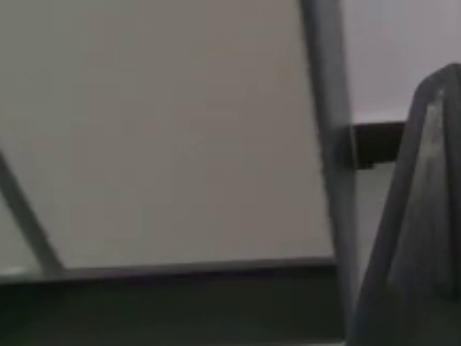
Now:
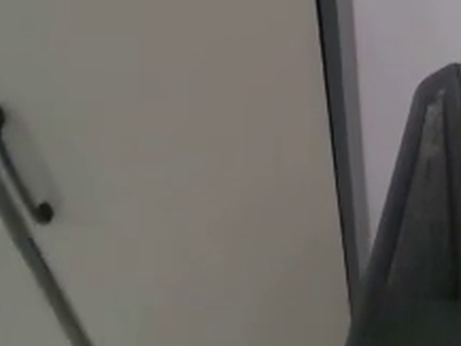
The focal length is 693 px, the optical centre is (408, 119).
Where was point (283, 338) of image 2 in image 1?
[237, 78]
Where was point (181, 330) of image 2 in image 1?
[101, 56]
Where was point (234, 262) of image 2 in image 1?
out of view
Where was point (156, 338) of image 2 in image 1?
[67, 72]
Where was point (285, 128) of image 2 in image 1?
out of view
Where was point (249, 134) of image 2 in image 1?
out of view
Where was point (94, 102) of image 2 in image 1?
out of view
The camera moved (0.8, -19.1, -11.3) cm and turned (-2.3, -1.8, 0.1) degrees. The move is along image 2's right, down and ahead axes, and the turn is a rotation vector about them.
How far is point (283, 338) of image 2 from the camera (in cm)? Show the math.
Same point in image 1: (237, 78)
Lens distortion: small
Without the rotation = (237, 78) rotated by (2.3, 1.8, -0.1) degrees = (259, 51)
Shift in y = 51 - 338 = -287 px
Pixels from centre = 51 - 119 = -68 px
Depth = (focal length * move down - pixels from centre * move ahead) / shift = (693 * (-19.1) - (-68) * (-11.3)) / (-287) = (-13236.3 - 768.4) / (-287) = -14004.7 / (-287) = 48.8 cm
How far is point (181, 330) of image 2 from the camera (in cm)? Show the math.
Same point in image 1: (101, 56)
Lens distortion: small
Without the rotation = (101, 56) rotated by (2.3, 1.8, -0.1) degrees = (125, 29)
Shift in y = 29 - 330 = -301 px
Pixels from centre = 29 - 119 = -90 px
Depth = (focal length * move down - pixels from centre * move ahead) / shift = (693 * (-19.1) - (-90) * (-11.3)) / (-301) = (-13236.3 - 1017) / (-301) = -14253.3 / (-301) = 47.4 cm
